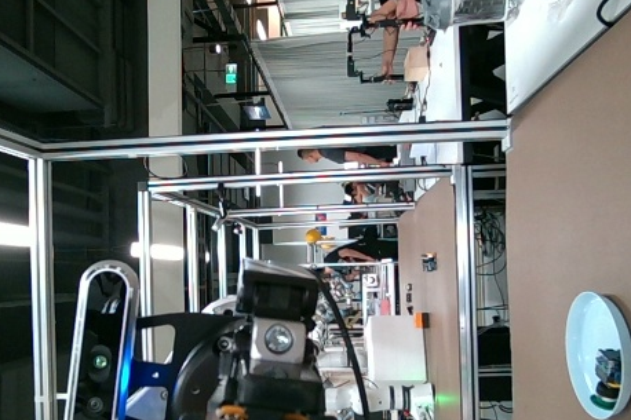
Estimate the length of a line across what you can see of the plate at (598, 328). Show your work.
Physical span ≈ 17.7 cm
Edge pixels: (600, 295), (600, 419)
Span in the image = 419 − 295 = 124 px
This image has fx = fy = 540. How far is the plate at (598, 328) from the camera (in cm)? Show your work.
Distance from the camera = focal length × physical span ÷ span in the image = 540 × 17.7 ÷ 124 = 77.1 cm
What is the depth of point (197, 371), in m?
0.27
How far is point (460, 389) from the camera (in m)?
1.84
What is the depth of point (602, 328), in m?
0.74
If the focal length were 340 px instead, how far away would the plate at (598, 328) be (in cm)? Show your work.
Distance from the camera = focal length × physical span ÷ span in the image = 340 × 17.7 ÷ 124 = 48.5 cm
